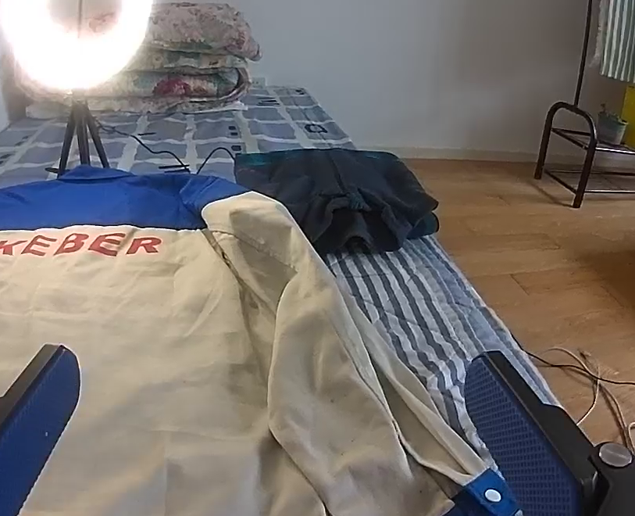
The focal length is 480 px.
depth reading for pixel 529,438	8.7 cm
closest between the dark garment at 347,207 and pixel 12,93	The dark garment at 347,207
